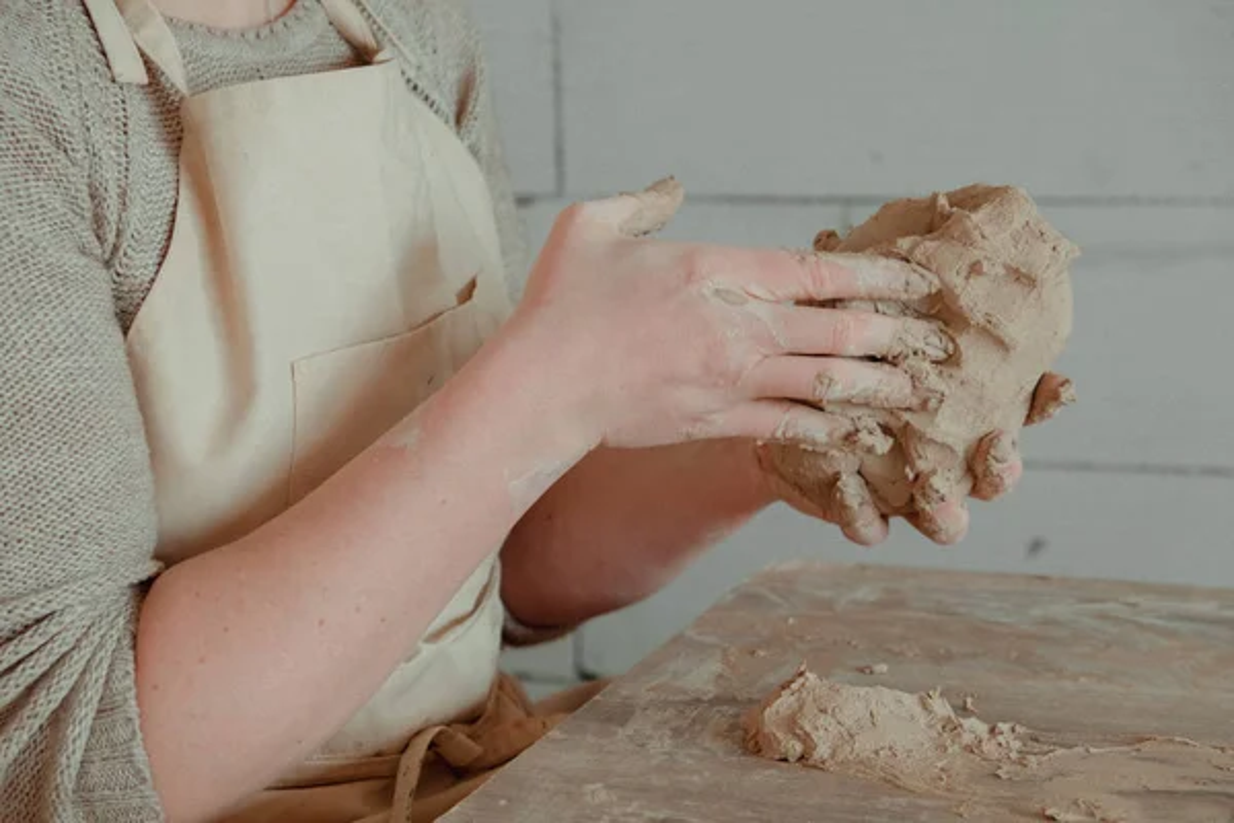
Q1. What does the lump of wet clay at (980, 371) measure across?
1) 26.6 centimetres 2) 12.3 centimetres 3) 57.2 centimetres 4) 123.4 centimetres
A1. 2

